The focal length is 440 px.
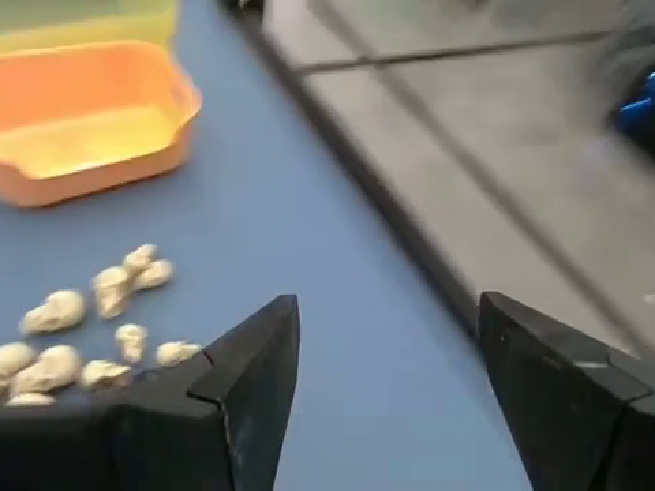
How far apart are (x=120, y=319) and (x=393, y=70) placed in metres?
2.18

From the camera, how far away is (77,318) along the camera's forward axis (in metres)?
0.27

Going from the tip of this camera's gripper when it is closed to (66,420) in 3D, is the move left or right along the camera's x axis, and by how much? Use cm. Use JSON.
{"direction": "left", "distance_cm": 3.5}

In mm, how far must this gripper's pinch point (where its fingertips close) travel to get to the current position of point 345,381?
203

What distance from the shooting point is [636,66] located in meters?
2.40

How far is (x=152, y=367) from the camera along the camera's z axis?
0.900 ft

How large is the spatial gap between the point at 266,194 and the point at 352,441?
0.682ft

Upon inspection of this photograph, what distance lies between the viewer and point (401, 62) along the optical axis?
2277 millimetres

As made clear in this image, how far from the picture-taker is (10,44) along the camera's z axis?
330 millimetres

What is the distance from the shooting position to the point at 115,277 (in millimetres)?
285

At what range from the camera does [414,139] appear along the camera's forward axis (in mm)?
1897

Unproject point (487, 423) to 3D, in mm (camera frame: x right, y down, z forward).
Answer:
(111, 124, 303)

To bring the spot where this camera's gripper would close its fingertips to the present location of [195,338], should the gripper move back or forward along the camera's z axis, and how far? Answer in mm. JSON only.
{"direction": "forward", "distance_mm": 183}

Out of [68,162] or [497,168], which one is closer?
[68,162]

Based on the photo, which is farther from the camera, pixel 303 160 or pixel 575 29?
pixel 575 29

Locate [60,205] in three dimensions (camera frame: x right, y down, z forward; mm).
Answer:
(-193, -29, 327)

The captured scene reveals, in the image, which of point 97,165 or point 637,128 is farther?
point 637,128

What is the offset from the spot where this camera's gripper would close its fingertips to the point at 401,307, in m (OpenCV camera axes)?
(0.044, 0.030, 0.236)

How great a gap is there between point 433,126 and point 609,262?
0.93 meters

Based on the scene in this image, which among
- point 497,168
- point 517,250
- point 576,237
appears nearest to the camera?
point 517,250

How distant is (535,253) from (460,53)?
1.42 m

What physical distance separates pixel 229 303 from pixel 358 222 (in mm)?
135

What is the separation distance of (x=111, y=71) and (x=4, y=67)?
72mm

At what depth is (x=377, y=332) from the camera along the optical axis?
0.33m

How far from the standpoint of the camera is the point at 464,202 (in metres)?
1.72

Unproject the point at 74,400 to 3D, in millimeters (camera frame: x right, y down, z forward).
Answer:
(-143, 88, 254)

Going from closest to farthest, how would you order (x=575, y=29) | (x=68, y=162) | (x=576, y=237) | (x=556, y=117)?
(x=68, y=162) < (x=576, y=237) < (x=556, y=117) < (x=575, y=29)
